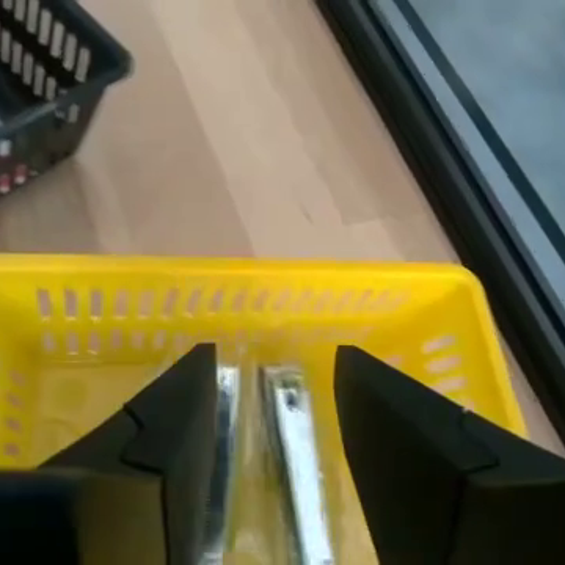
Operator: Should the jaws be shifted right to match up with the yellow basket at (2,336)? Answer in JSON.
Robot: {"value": false}
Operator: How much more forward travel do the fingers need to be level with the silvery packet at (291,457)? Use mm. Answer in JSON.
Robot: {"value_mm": 41}
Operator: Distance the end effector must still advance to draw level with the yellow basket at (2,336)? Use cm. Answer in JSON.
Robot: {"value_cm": 2.7}
